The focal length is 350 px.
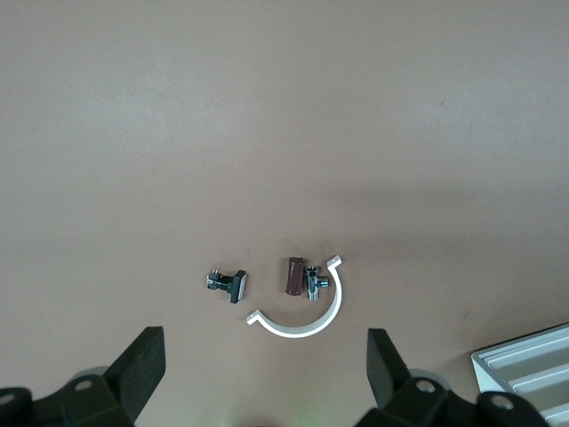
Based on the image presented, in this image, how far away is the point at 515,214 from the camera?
0.602m

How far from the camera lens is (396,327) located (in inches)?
25.19

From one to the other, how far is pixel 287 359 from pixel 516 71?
63.3 centimetres

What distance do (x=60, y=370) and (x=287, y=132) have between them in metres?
0.606

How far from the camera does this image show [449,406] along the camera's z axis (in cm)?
10.0

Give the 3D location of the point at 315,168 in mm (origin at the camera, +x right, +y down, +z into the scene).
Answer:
(47, -81, 577)

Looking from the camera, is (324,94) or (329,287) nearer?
(324,94)

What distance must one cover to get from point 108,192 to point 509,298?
741 millimetres

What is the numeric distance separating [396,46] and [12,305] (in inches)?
31.28

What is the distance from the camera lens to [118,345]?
632 millimetres

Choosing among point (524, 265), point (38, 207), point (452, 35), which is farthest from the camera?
point (524, 265)

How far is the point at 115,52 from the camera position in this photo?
53.2 cm

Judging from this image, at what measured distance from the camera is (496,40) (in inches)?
21.39

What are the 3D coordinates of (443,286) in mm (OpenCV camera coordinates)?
(284, 125, 625)

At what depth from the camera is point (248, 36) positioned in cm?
53.3

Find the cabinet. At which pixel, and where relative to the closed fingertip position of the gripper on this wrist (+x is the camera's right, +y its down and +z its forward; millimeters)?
[524,378], offset (400, 203, 398)

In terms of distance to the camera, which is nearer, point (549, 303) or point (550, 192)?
point (550, 192)

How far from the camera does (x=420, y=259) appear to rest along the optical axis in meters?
0.614
